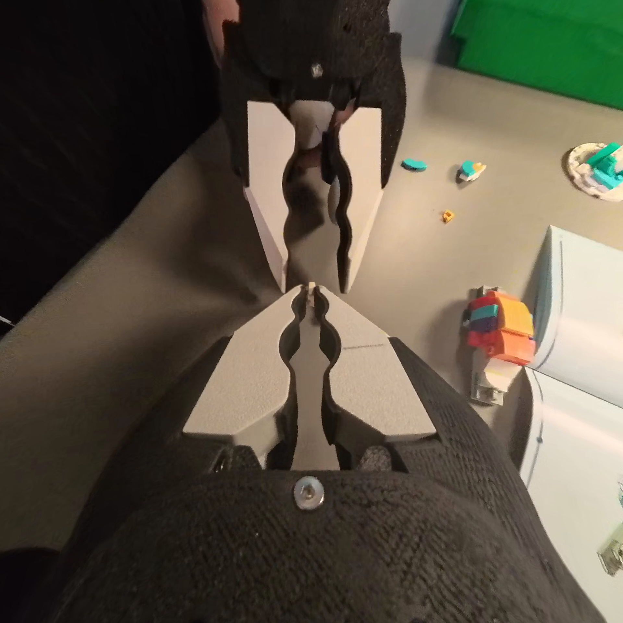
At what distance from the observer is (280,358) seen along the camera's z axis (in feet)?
0.28

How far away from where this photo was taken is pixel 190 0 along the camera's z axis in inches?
7.72

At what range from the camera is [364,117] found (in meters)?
0.14

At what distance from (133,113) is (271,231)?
0.14 m

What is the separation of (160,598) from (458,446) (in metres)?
0.06

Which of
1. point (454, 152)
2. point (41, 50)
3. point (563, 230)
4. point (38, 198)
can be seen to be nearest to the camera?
point (41, 50)

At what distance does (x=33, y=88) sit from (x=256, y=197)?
0.12 meters

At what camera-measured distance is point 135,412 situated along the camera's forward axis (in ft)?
0.52

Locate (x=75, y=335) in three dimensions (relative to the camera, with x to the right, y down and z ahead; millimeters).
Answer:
(-155, 16, 171)

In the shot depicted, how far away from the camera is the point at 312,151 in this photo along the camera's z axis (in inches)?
7.47

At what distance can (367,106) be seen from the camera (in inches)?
5.52

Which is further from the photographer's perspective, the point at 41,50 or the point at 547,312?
the point at 547,312

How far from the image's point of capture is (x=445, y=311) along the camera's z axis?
18.6cm

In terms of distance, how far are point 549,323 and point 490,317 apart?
0.153ft

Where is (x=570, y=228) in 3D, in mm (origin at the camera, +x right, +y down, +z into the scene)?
(213, -68, 214)

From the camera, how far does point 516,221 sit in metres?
0.21

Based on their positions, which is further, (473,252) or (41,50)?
(473,252)
